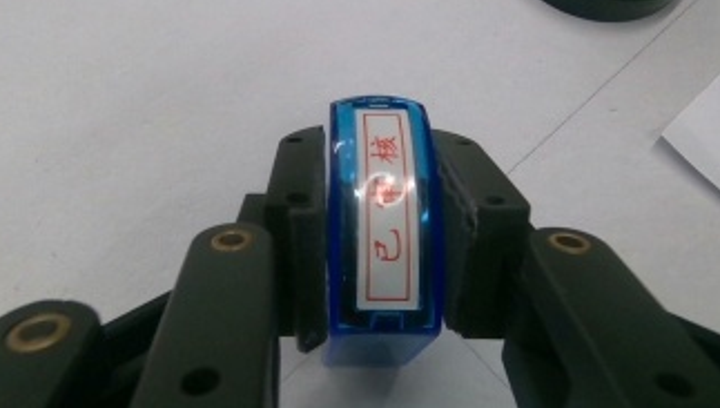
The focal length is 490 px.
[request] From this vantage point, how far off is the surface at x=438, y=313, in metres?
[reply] 0.097
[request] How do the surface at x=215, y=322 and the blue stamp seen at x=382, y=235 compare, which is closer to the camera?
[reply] surface at x=215, y=322
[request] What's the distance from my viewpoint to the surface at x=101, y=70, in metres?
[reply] 0.157
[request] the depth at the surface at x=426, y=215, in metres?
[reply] 0.098
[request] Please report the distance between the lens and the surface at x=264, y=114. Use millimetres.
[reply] 155
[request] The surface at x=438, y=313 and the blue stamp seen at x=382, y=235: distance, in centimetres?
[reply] 1.9
